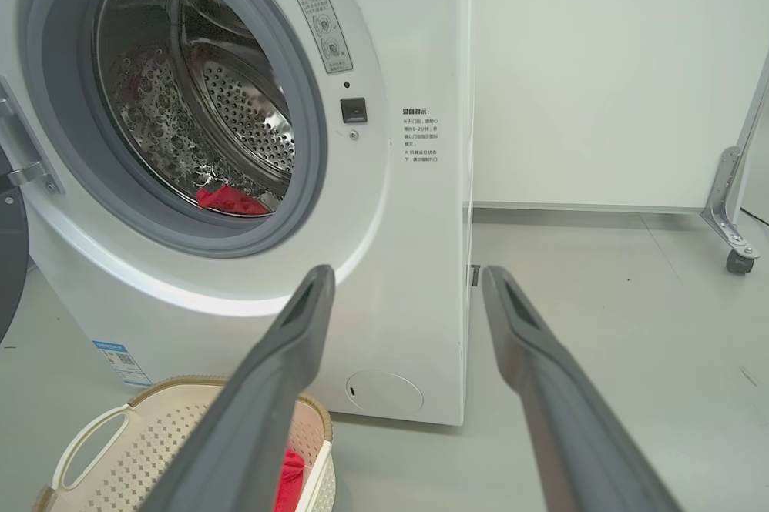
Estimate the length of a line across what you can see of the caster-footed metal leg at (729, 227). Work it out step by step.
Actual size ≈ 24.1 cm
Edge pixels: (718, 166), (737, 272)
Size in the image = √((737 − 718)² + (272 − 166)²) = 108 px
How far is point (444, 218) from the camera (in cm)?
35.1
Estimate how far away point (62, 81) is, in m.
0.39
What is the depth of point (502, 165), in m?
0.92
